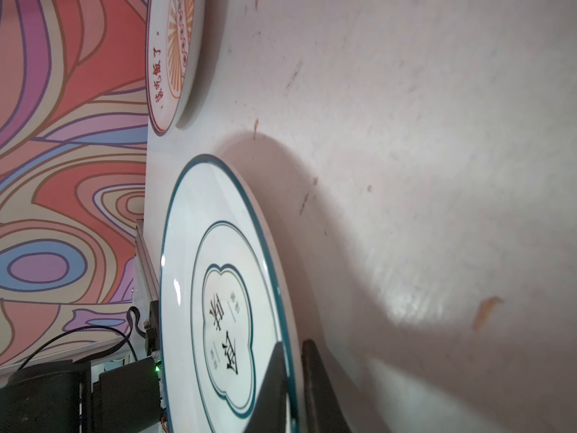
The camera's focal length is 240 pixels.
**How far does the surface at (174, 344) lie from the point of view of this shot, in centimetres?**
22.4

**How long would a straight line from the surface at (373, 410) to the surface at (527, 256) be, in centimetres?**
6.7

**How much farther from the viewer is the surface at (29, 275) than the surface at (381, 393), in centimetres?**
34.6

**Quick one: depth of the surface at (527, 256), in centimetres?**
5.1

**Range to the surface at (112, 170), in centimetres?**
43.3

